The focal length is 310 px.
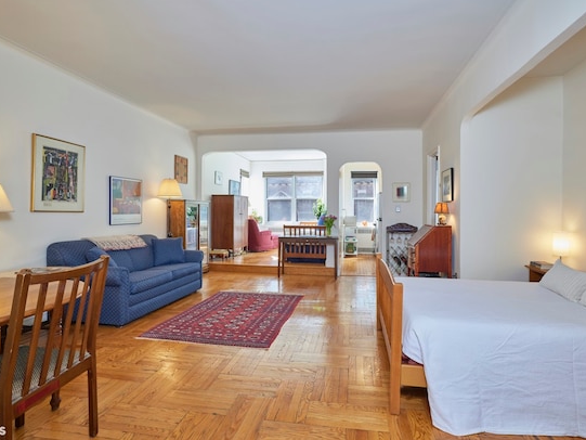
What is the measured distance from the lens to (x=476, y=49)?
2930 mm

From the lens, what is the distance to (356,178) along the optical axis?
8.65 metres

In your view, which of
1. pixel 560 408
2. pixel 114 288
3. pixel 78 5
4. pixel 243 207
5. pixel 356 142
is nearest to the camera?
pixel 560 408

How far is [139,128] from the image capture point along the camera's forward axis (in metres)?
4.81

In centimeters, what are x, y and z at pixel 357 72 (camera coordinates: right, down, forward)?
(72, -164, 344)

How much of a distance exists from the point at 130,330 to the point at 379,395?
2.51 meters

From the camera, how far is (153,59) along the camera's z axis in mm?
3237

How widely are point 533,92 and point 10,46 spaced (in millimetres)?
5313

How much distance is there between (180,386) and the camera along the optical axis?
217 cm

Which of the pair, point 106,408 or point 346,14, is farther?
point 346,14

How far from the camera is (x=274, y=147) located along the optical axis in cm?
621

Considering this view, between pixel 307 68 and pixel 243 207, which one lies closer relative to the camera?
pixel 307 68

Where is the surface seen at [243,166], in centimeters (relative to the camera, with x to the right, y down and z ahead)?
(-146, -159, 934)

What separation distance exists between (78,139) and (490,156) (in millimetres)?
4821

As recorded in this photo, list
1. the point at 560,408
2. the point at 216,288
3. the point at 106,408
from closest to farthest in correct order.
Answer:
the point at 560,408
the point at 106,408
the point at 216,288

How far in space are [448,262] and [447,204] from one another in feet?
2.60

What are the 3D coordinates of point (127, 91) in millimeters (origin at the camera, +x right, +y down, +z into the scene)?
(-2144, -1668, 4154)

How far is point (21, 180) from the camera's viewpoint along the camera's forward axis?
10.4ft

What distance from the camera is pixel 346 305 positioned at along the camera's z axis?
3989 millimetres

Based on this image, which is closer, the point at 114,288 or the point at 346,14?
the point at 346,14

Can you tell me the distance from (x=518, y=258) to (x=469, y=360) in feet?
8.02

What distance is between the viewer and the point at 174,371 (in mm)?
2379

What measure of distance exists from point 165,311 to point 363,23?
3.64 metres
